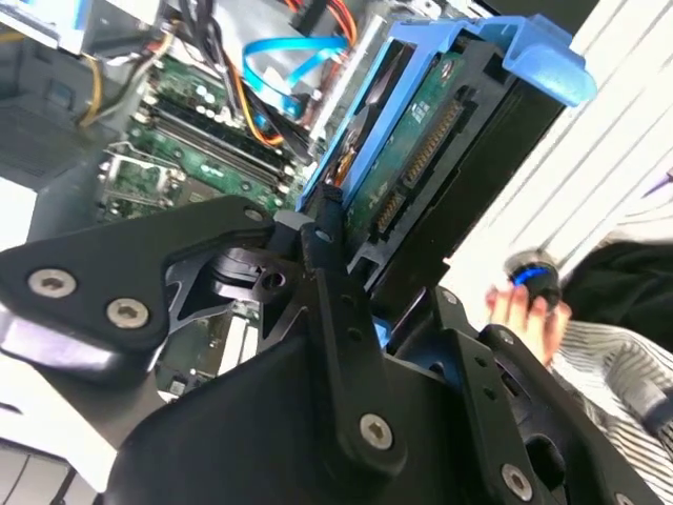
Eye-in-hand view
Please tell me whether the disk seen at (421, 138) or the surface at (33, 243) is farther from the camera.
disk seen at (421, 138)
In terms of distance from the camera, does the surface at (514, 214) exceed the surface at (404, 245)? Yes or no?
yes
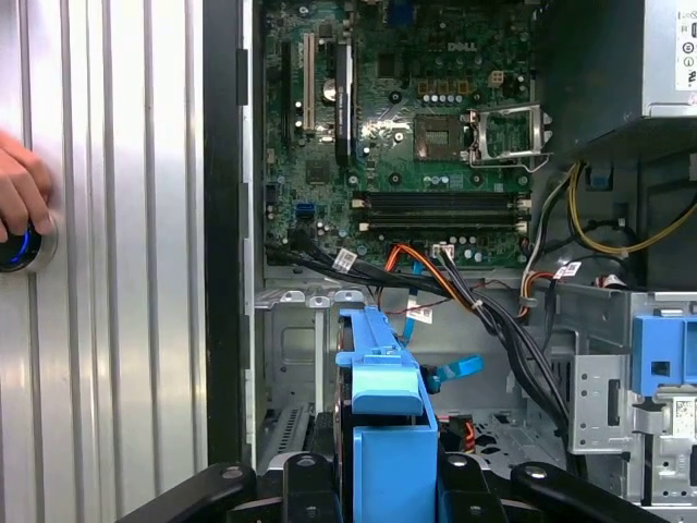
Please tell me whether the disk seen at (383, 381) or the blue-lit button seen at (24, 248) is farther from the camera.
blue-lit button
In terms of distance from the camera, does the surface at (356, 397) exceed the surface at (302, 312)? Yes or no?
no
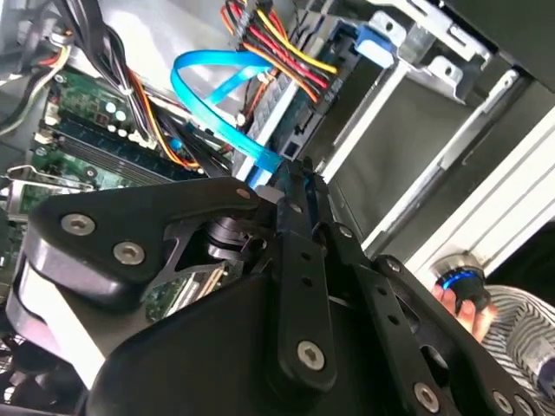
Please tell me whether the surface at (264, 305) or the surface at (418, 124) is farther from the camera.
surface at (418, 124)
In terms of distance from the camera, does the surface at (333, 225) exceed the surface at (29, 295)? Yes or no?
yes
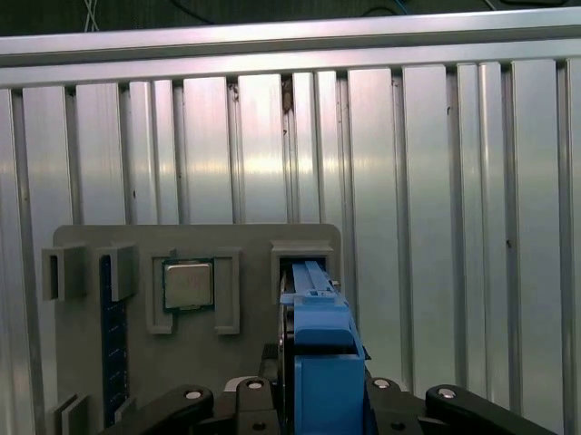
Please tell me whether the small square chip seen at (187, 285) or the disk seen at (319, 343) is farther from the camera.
small square chip
